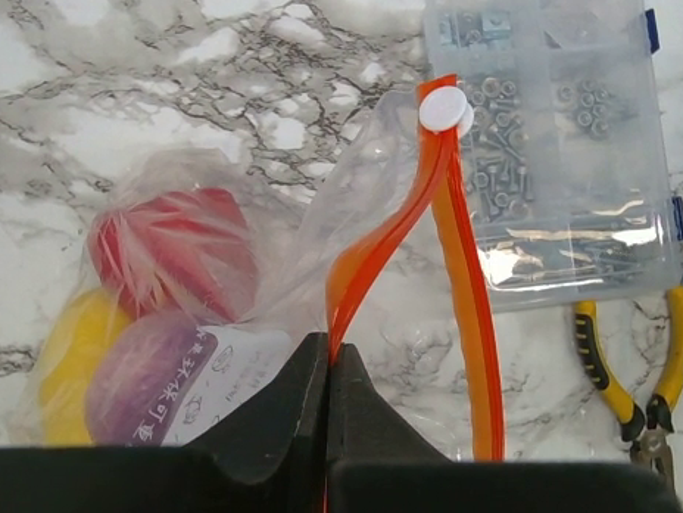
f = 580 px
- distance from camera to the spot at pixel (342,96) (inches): 14.8
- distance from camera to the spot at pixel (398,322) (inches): 14.4
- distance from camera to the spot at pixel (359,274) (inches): 5.7
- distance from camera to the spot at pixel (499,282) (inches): 14.5
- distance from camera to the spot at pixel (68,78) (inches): 14.3
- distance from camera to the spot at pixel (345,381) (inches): 4.3
